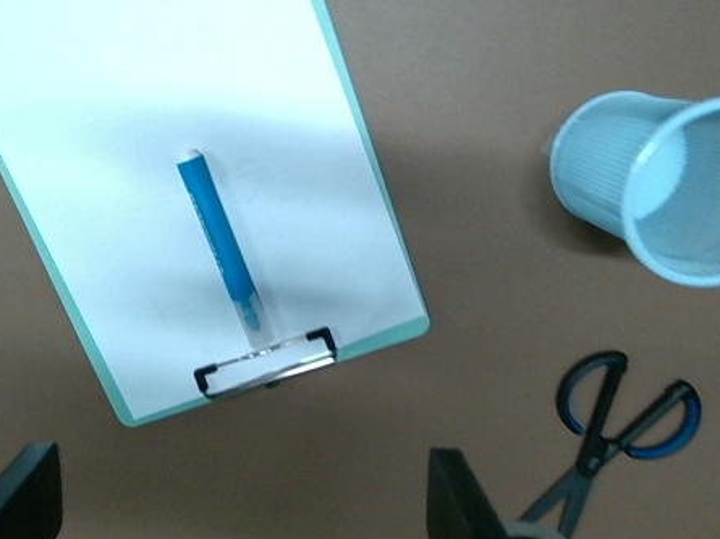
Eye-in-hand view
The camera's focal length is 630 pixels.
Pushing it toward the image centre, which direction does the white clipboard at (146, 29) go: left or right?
right
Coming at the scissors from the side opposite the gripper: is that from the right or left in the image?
right
